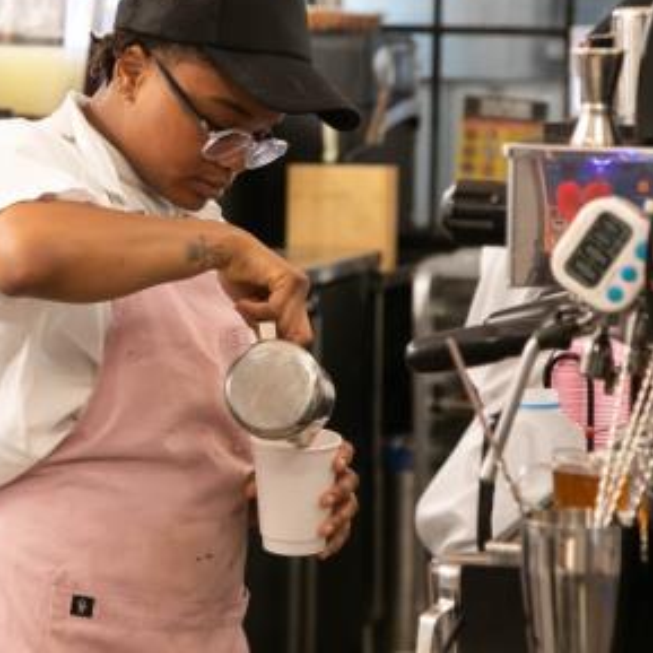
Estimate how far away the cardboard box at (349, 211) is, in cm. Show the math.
Edge pixels: (286, 217), (399, 217)
Physical size: about 30.3 cm
Apparent size = 399 - 286 = 113 px
Focal length: about 2120 px
Distance = focal length * physical size / apparent size = 2120 * 30.3 / 113 = 568.5 cm
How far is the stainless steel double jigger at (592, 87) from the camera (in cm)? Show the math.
Edge pixels: (598, 40), (591, 148)
Physical size: about 10.0 cm
Apparent size = sqrt((598 - 591)^2 + (148 - 40)^2) = 108 px
Distance = focal length * physical size / apparent size = 2120 * 10.0 / 108 = 196.3 cm
